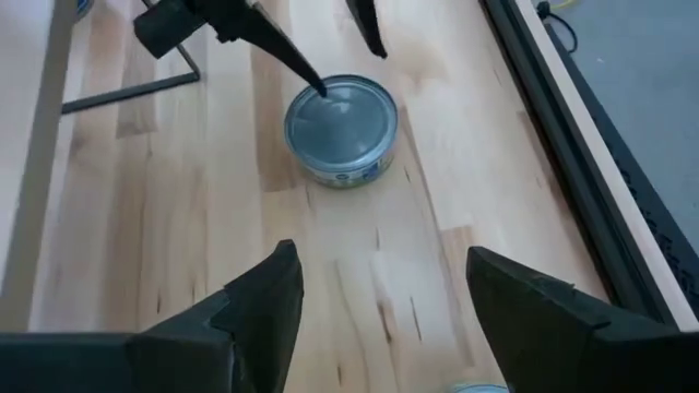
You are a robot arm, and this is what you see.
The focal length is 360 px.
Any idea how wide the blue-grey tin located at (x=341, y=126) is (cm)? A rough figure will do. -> 8
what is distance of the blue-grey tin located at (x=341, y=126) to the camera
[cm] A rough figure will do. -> 25
